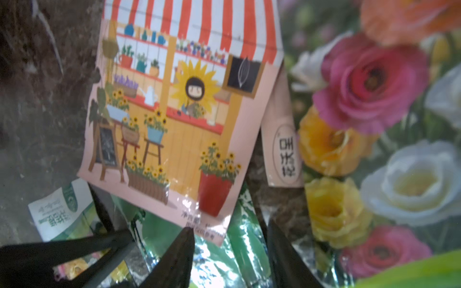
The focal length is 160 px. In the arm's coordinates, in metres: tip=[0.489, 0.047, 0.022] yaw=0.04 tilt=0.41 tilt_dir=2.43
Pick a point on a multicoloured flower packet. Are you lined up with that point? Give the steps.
Multicoloured flower packet: at (373, 124)
Going straight down, the gripper lands at: (234, 226)
Error right in the picture ≈ 0.060 m
Error up in the picture ≈ 0.063 m
Picture right, in the arm's axes = (cos(yaw), sin(yaw)) = (cos(0.04), sin(0.04)) = (0.999, 0.040)
Picture up, in the arm's axes = (-sin(yaw), cos(yaw)) = (-0.040, 0.999)
Move = error right * picture right + error up * picture up = 0.060 * (0.999, 0.040) + 0.063 * (-0.040, 0.999) = (0.057, 0.065) m
New position = tip + move = (0.489, 0.047) + (0.057, 0.065) = (0.546, 0.112) m
Length of the move = sqrt(0.057^2 + 0.065^2) = 0.086 m
Lined up (within 0.02 m)? 0.086 >= 0.02, so no
